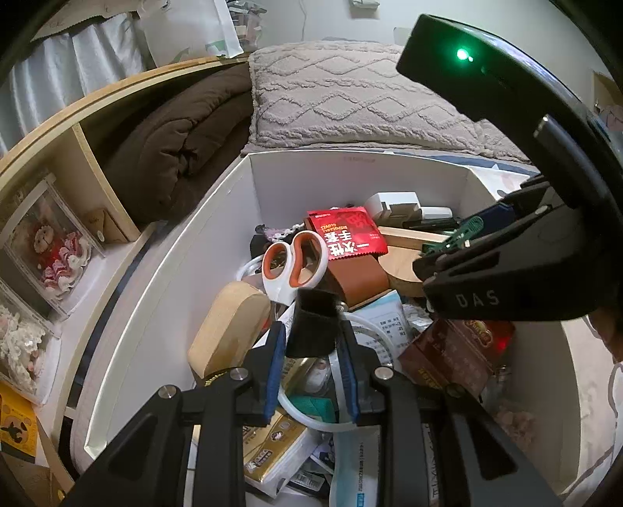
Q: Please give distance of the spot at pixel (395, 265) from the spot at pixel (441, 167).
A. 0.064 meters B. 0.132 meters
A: B.
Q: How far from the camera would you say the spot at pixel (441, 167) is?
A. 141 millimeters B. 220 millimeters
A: B.
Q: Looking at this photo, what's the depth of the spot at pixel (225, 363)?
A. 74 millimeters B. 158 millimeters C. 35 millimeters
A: B.
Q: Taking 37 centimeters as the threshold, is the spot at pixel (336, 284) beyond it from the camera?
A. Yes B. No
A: B.
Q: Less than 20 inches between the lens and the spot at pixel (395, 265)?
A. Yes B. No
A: A.
